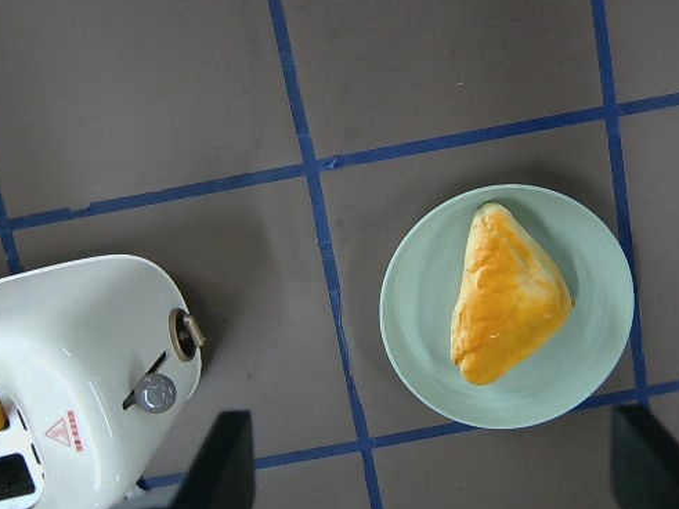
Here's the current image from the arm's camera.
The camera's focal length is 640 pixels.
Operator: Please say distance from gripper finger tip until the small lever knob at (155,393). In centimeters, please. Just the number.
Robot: 27
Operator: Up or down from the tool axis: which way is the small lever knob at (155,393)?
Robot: down
